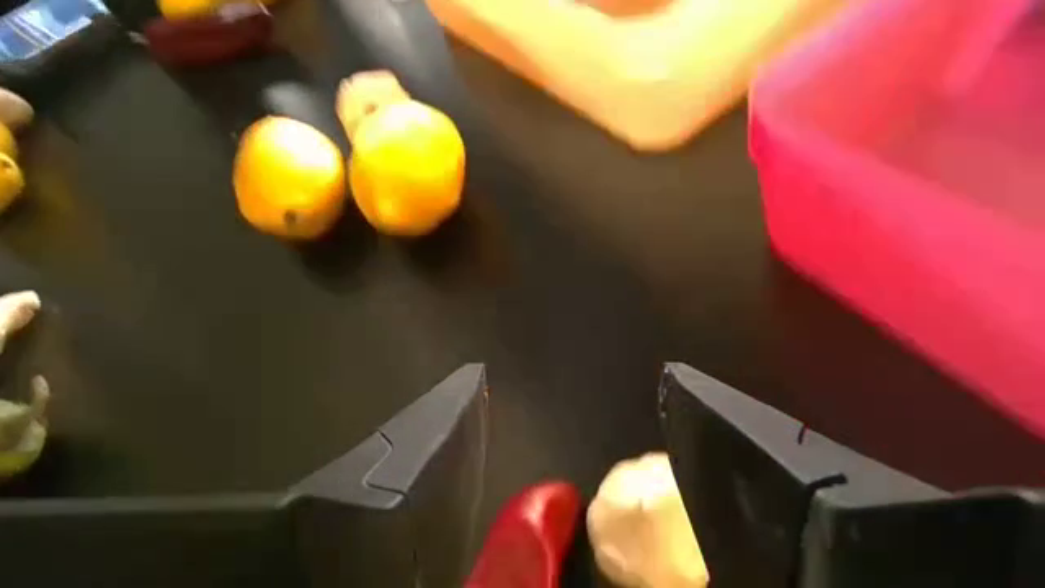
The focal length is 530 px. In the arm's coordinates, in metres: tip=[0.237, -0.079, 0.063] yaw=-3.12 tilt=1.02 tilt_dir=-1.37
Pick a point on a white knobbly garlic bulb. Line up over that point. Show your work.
White knobbly garlic bulb: pixel (640, 531)
Spot straight below the gripper: (623, 472)
Gap right in the picture ≈ 0.003 m
Gap up in the picture ≈ -0.016 m
Picture right, in the arm's axes = (cos(yaw), sin(yaw)) = (cos(-3.12), sin(-3.12)) = (-1.000, -0.022)
Picture up, in the arm's axes = (-sin(yaw), cos(yaw)) = (0.022, -1.000)
Move = gap right × picture right + gap up × picture up = 0.003 × (-1.000, -0.022) + (-0.016) × (0.022, -1.000) = (-0.003, 0.016) m
Goal = tip + move = (0.237, -0.079) + (-0.003, 0.016) = (0.234, -0.063) m
Distance to move = √((-0.003)² + 0.016²) = 0.016 m
Already lined up (within 0.02 m)? 0.016 < 0.02, so yes
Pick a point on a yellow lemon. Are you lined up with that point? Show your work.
Yellow lemon: pixel (409, 146)
Spot straight below the gripper: (623, 472)
Gap right in the picture ≈ -0.073 m
Gap up in the picture ≈ 0.136 m
Picture right, in the arm's axes = (cos(yaw), sin(yaw)) = (cos(-3.12), sin(-3.12)) = (-1.000, -0.022)
Picture up, in the arm's axes = (-sin(yaw), cos(yaw)) = (0.022, -1.000)
Move = gap right × picture right + gap up × picture up = -0.073 × (-1.000, -0.022) + 0.136 × (0.022, -1.000) = (0.076, -0.134) m
Goal = tip + move = (0.237, -0.079) + (0.076, -0.134) = (0.313, -0.213) m
Distance to move = √(0.076² + (-0.134)²) = 0.154 m
Lined up (within 0.02 m)? 0.154 ≥ 0.02, so no
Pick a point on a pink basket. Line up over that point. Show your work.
Pink basket: pixel (898, 106)
Spot straight below the gripper: (623, 472)
Gap right in the picture ≈ 0.119 m
Gap up in the picture ≈ 0.129 m
Picture right, in the arm's axes = (cos(yaw), sin(yaw)) = (cos(-3.12), sin(-3.12)) = (-1.000, -0.022)
Picture up, in the arm's axes = (-sin(yaw), cos(yaw)) = (0.022, -1.000)
Move = gap right × picture right + gap up × picture up = 0.119 × (-1.000, -0.022) + 0.129 × (0.022, -1.000) = (-0.116, -0.132) m
Goal = tip + move = (0.237, -0.079) + (-0.116, -0.132) = (0.121, -0.211) m
Distance to move = √((-0.116)² + (-0.132)²) = 0.176 m
Already lined up (within 0.02 m)? 0.176 ≥ 0.02, so no
